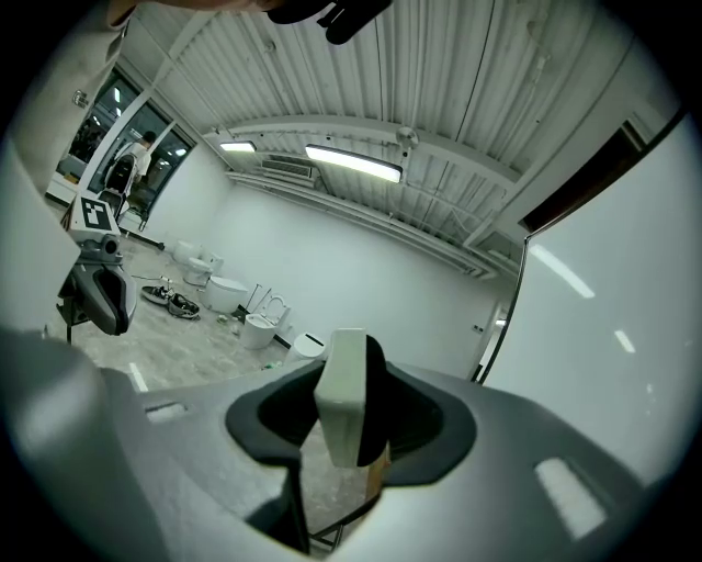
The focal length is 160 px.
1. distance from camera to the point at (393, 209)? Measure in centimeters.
Maybe 255.6 cm.
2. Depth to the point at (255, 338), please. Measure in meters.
1.953 m.
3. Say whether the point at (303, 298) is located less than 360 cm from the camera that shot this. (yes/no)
Yes.
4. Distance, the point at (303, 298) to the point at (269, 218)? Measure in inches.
Straight line: 75.4 in.
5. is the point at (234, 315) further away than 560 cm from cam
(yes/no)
No.
